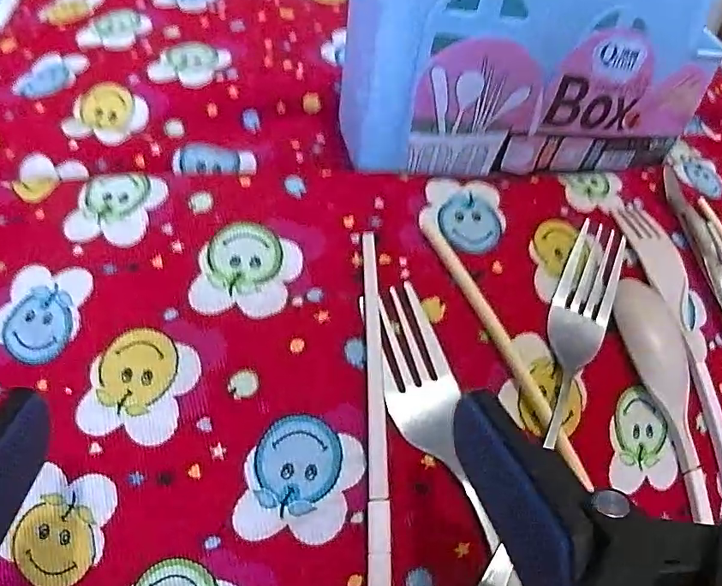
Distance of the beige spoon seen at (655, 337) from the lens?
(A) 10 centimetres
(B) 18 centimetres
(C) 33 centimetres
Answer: (B)
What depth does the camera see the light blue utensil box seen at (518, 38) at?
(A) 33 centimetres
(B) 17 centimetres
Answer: (B)
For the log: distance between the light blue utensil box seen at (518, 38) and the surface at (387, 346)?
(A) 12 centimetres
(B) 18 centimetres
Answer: (A)
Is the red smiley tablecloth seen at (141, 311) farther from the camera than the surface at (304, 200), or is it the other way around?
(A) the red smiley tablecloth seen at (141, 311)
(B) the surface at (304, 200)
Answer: (B)
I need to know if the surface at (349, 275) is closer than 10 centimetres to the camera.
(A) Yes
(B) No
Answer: (B)
